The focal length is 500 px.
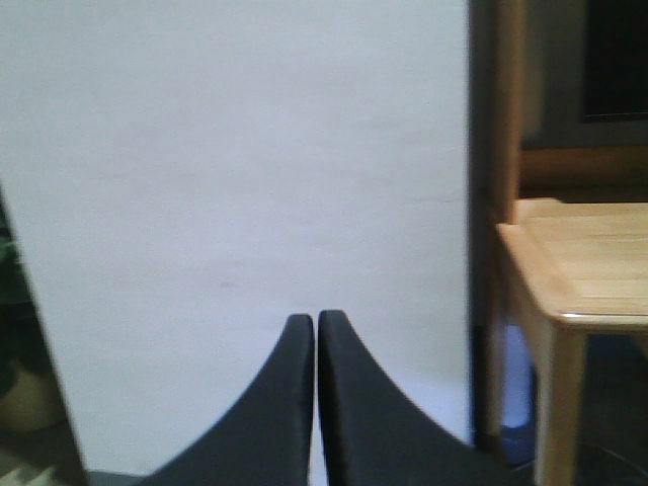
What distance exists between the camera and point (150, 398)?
3.641 ft

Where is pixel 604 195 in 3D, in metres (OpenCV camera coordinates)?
(0.547, -0.047, 0.954)

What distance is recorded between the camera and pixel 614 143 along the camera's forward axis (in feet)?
3.341

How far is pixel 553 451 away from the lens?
2.156 ft

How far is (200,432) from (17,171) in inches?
26.13

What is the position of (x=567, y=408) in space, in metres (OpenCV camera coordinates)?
(0.313, 0.231, 0.627)

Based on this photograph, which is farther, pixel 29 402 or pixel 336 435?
pixel 29 402

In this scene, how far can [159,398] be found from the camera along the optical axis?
1106 mm

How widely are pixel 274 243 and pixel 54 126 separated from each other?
44.9 centimetres

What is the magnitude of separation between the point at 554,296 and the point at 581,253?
0.147 m

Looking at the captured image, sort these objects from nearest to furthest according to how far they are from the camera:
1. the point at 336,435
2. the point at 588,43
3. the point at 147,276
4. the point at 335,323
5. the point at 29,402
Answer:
the point at 336,435, the point at 335,323, the point at 588,43, the point at 147,276, the point at 29,402

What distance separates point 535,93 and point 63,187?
3.089ft

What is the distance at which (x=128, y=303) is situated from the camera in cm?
102.4

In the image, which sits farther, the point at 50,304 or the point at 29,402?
the point at 29,402

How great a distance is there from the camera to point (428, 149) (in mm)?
827

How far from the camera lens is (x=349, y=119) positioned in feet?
2.721

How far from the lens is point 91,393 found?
113.5 cm

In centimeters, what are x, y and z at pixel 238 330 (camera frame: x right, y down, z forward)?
(-15.0, 22.0, 100.9)

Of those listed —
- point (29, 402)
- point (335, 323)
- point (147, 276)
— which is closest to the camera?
point (335, 323)

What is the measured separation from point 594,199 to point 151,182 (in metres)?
0.817

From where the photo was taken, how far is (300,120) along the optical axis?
842 millimetres

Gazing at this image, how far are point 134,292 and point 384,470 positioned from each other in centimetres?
102.6

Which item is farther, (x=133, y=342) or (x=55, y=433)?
(x=55, y=433)
